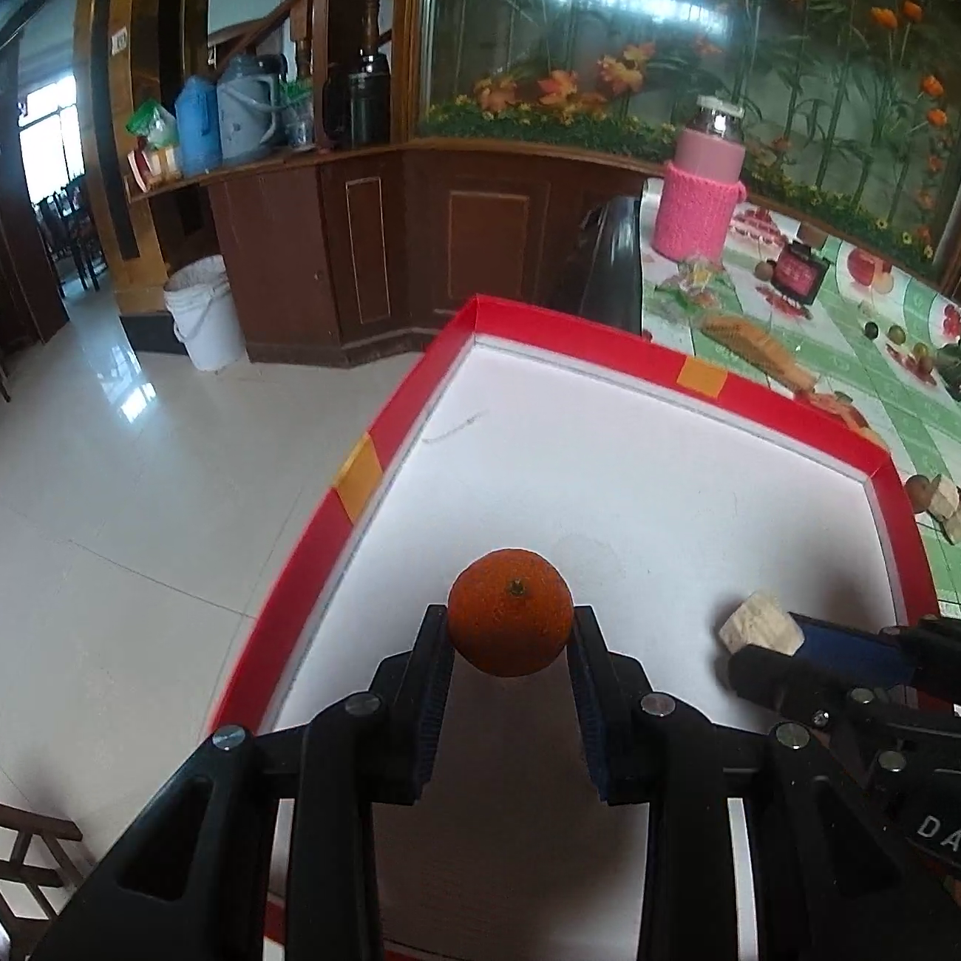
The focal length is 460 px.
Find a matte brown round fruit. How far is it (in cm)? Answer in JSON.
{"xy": [508, 602], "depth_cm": 10.3}
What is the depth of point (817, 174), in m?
0.841
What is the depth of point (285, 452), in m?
1.185
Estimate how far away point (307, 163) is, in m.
0.861
